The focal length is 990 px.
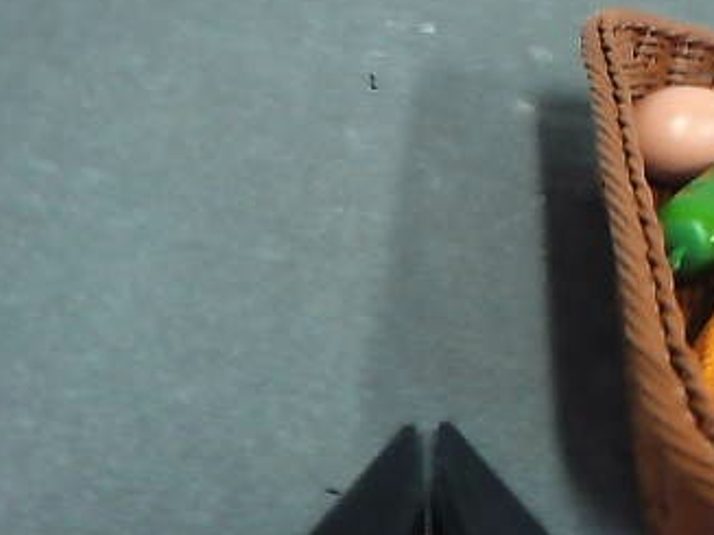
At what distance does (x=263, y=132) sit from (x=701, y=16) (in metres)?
0.402

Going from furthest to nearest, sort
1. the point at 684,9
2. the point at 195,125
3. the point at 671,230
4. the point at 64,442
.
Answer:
the point at 684,9
the point at 195,125
the point at 671,230
the point at 64,442

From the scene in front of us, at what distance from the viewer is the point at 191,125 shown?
406 mm

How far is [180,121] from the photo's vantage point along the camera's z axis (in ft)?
1.337

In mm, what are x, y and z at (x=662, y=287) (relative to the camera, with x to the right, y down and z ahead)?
(84, 6, 269)

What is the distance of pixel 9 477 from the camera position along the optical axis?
257mm

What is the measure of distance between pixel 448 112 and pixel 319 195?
0.110 m

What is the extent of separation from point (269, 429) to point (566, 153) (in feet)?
0.775

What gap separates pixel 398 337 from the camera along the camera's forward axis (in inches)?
12.95

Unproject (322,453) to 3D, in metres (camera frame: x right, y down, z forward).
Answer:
(-0.010, 0.052, 0.283)

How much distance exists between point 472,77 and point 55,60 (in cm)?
20.3

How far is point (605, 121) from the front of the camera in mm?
348

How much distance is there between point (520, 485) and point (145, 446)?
0.106m

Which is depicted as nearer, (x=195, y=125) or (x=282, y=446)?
(x=282, y=446)

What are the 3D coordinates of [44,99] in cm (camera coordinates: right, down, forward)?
(-12.2, -6.6, 39.7)

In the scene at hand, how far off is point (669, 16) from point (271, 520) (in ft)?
1.695

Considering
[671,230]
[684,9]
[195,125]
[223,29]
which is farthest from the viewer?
[684,9]

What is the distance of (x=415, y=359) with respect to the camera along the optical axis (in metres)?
0.323

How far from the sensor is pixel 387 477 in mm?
107

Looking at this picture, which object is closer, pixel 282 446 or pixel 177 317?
pixel 282 446

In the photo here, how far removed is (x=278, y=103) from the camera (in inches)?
17.22

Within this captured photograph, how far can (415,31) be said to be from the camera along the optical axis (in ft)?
1.756

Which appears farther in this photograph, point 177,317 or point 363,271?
point 363,271
